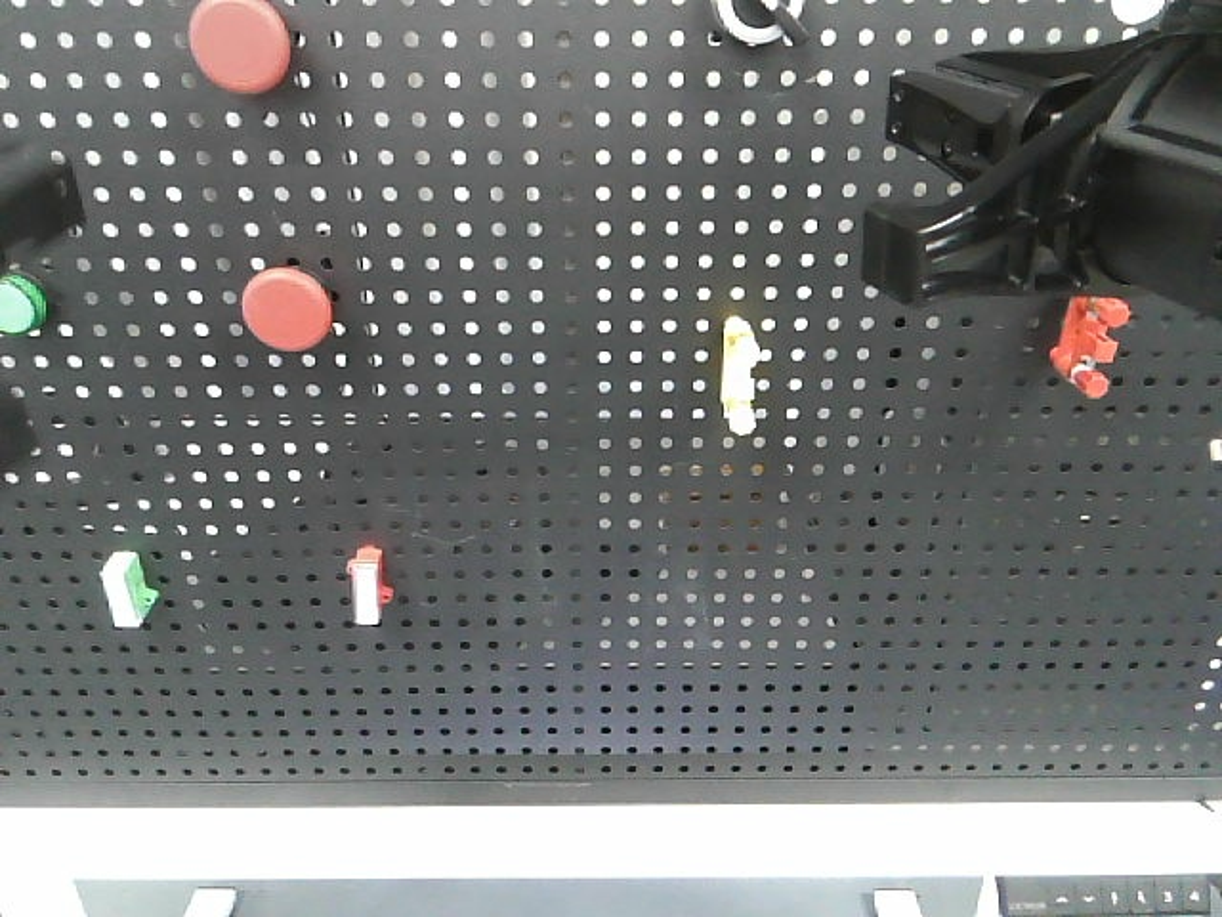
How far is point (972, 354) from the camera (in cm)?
46.2
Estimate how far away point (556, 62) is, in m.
0.40
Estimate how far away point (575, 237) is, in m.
0.43
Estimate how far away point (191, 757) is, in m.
0.57
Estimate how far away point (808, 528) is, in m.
0.50
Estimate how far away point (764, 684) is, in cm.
54.4
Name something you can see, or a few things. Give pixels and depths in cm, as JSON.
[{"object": "black perforated pegboard panel", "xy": [436, 404], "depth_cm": 46.4}]
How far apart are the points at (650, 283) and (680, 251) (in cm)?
2.1
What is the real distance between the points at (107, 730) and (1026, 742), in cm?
55.0
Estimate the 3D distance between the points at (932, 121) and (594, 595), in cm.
31.4
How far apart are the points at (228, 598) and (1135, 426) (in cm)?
48.8
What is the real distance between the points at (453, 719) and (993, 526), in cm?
32.6
